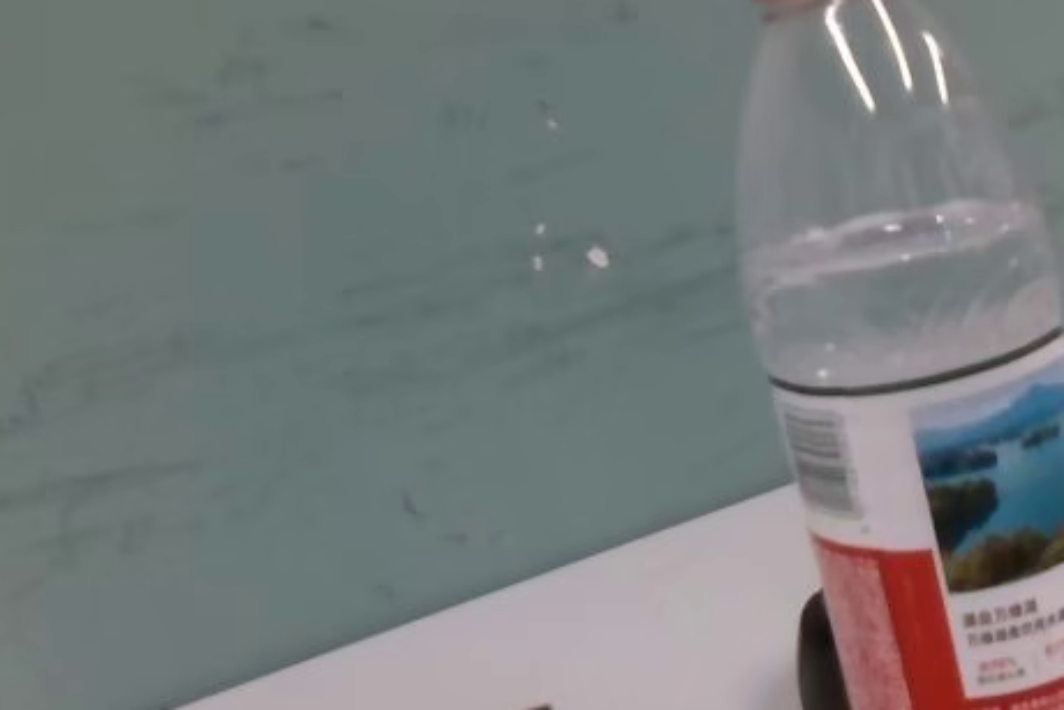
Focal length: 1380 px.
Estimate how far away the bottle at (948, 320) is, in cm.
27.8
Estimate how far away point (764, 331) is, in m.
0.306
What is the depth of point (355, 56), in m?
0.536
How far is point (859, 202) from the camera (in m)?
0.282
